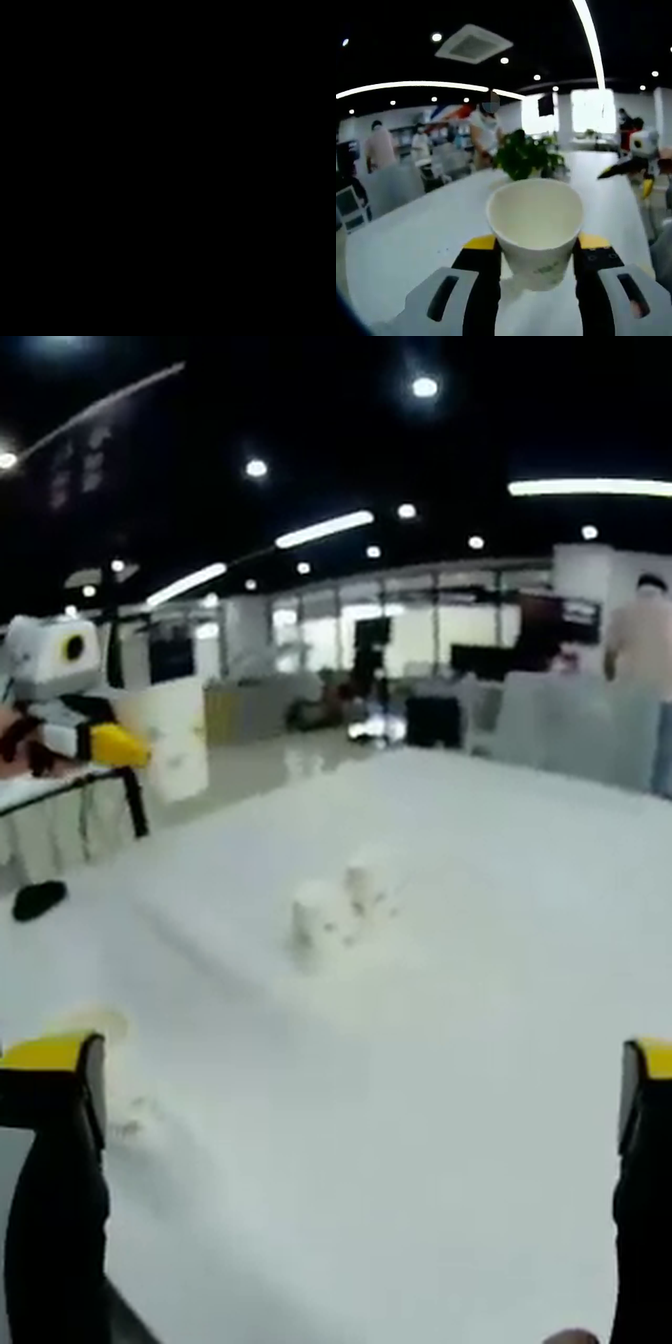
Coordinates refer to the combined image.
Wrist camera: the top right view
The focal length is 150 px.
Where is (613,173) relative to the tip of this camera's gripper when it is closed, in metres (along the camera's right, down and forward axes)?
(0.266, -0.039, 0.197)

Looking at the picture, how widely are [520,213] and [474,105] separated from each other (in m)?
6.65

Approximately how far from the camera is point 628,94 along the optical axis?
3302 mm

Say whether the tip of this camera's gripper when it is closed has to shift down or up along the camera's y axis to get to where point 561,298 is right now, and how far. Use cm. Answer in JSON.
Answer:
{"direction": "down", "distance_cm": 22.4}

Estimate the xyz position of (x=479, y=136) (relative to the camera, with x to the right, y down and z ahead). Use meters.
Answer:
(-0.264, -0.320, 1.519)

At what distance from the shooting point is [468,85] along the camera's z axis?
359.2cm

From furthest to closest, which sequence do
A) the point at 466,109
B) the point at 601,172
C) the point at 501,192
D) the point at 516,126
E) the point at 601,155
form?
1. the point at 516,126
2. the point at 466,109
3. the point at 601,155
4. the point at 601,172
5. the point at 501,192

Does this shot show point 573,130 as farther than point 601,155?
Yes

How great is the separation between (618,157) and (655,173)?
4.465 feet

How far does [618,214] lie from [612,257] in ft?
1.78

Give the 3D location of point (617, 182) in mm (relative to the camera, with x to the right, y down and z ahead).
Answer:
(658, 87, 684)

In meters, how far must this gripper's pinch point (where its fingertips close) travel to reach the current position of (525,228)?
0.006

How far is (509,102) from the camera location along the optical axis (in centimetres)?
640.8

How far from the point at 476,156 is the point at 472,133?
251 mm

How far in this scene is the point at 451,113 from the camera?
530.7cm

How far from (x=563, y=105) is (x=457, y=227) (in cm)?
571.8

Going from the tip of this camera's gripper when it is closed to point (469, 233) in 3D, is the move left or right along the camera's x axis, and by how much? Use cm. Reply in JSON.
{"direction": "left", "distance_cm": 15.6}

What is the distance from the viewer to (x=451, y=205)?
2.403 feet

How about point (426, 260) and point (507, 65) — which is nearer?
point (426, 260)

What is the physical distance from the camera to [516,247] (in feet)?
0.25

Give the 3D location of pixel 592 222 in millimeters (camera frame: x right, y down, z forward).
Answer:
(305, 194, 433)

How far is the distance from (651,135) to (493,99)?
150.7 centimetres

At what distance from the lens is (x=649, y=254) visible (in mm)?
203

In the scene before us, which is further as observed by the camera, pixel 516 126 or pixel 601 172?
pixel 516 126

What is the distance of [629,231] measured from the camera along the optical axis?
0.32 m

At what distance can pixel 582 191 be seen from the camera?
67.7cm

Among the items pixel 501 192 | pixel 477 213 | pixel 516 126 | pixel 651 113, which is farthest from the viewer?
pixel 516 126
